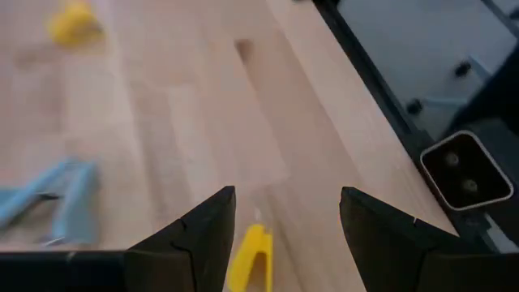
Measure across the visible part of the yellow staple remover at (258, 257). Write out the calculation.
Actual size ≈ 2.2 cm
Opposite edges: (234, 257), (272, 257)
Size in the image = 272 - 234 = 38 px
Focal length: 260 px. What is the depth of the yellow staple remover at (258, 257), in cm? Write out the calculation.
Depth = focal length * actual size / size in the image = 260 * 2.2 / 38 = 15.1 cm
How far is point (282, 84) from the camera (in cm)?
21.9
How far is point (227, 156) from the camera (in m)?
0.189
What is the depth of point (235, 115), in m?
0.204
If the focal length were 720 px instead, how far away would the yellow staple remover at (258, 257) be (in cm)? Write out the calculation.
Depth = focal length * actual size / size in the image = 720 * 2.2 / 38 = 41.7 cm
